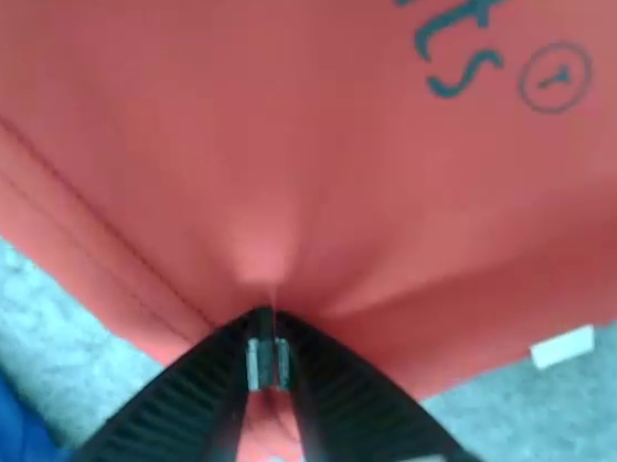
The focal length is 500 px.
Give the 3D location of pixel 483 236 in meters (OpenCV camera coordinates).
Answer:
(0.040, 0.001, 0.114)

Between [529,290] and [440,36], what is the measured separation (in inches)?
2.75

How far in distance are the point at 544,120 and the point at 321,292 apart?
0.060 meters

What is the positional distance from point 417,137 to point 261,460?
10.1 cm

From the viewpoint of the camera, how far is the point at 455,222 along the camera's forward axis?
0.110 meters

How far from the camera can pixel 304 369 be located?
0.340ft

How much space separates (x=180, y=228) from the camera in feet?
0.342

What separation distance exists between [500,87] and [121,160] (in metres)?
0.073

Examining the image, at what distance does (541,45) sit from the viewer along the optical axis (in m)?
0.092

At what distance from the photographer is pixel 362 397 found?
9.6 cm

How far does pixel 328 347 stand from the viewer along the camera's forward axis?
0.359 feet

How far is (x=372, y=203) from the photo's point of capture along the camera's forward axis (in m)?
0.105

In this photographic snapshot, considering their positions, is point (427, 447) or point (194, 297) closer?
point (427, 447)

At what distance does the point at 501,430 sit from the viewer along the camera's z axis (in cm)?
16.3

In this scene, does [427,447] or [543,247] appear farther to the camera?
[543,247]

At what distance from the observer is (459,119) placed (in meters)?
0.097

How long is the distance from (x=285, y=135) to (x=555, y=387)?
120 millimetres

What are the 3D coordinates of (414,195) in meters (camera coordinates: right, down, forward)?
(0.022, -0.007, 0.105)

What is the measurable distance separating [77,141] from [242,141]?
0.030 metres

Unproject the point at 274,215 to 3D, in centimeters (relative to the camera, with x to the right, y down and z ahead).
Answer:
(-0.7, -0.3, 10.4)

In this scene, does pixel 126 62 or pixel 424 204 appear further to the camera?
pixel 424 204
